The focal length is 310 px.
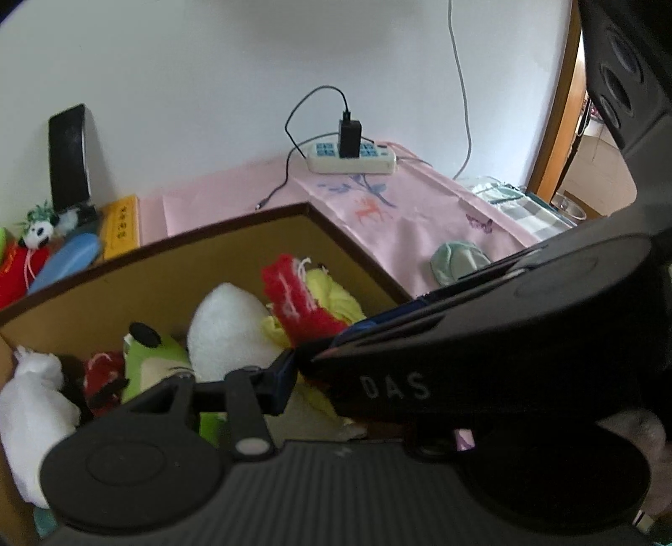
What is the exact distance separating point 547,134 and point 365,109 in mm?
1068

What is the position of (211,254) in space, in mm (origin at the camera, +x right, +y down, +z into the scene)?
(-109, -20, 236)

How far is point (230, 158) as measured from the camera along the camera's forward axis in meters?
0.53

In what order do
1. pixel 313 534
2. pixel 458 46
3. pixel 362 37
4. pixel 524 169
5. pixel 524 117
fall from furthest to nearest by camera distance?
pixel 524 169 > pixel 524 117 > pixel 458 46 > pixel 362 37 > pixel 313 534

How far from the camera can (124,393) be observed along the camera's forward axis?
155 millimetres

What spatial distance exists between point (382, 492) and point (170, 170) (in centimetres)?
58.2

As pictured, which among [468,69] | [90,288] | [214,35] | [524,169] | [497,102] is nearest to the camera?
[90,288]

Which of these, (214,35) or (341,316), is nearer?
(341,316)

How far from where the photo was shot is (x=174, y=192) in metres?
0.48

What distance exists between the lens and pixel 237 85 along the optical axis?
0.45 meters

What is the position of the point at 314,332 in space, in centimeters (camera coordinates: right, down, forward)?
(-1.6, 2.6, 15.1)

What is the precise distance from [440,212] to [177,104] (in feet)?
1.57

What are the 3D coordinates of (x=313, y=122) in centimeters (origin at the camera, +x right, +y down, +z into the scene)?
(-6.6, -31.9, 57.9)

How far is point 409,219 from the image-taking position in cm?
45.8

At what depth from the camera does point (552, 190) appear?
1404 mm

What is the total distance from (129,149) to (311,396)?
1.687 feet

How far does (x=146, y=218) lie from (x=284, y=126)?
312 millimetres

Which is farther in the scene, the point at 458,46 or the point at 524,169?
the point at 524,169

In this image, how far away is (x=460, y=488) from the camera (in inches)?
1.78

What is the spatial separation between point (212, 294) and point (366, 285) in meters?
0.11

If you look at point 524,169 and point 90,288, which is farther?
point 524,169

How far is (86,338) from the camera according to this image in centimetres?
19.5

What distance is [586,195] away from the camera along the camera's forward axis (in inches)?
77.51
